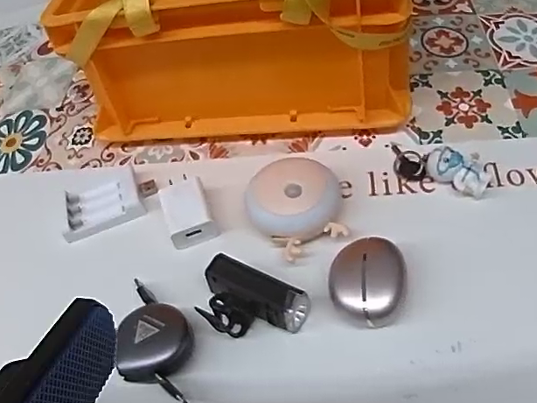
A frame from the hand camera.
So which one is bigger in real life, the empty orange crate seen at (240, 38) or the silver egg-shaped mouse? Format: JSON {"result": "empty orange crate"}
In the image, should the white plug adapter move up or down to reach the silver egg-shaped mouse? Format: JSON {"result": "down"}
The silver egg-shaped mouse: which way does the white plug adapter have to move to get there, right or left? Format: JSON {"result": "right"}
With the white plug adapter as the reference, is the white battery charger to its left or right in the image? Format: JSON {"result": "left"}
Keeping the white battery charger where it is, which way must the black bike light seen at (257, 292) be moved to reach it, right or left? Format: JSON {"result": "left"}
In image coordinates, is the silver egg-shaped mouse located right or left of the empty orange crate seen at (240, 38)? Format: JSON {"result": "right"}
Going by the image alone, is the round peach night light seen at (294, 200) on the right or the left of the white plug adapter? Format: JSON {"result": "right"}
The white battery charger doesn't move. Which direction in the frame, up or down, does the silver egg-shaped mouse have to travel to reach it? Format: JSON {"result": "up"}
